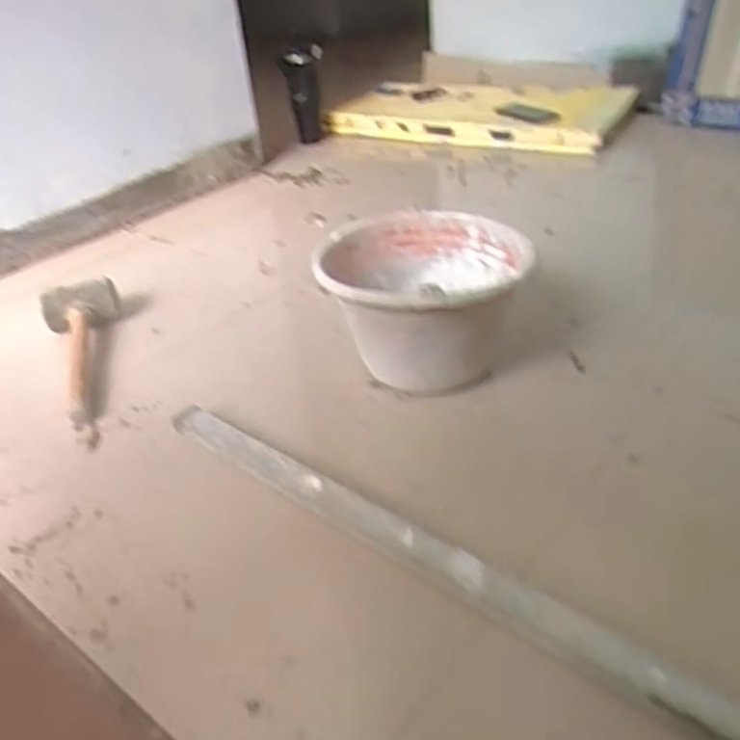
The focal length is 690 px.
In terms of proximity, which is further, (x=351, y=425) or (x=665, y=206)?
(x=665, y=206)

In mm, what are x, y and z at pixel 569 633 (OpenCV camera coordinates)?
(154, 204, 536)

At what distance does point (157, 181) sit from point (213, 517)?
952 millimetres

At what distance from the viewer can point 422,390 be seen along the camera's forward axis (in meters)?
0.849

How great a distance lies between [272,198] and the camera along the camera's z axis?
1.502 m

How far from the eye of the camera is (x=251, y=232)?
1365 millimetres

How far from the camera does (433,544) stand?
2.045 ft

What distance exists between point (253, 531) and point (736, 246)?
1074mm

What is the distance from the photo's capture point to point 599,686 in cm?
50.4

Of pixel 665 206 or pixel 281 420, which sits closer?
pixel 281 420

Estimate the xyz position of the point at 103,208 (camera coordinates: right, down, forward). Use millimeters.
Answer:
(-512, -310, 1333)

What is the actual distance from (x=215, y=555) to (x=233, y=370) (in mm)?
346

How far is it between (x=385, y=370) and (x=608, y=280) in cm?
42.8

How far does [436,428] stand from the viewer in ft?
2.594

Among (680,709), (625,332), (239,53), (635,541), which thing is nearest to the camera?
(680,709)

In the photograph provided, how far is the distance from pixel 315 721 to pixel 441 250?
610mm

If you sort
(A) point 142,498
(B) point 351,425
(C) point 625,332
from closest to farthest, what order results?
(A) point 142,498 < (B) point 351,425 < (C) point 625,332

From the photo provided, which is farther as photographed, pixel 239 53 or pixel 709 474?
pixel 239 53

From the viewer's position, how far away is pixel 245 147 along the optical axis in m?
1.559

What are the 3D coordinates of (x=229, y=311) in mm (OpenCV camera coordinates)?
(-219, -91, 1086)

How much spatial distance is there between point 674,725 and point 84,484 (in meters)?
0.607

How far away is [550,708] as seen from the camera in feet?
1.639

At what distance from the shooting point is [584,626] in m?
0.536
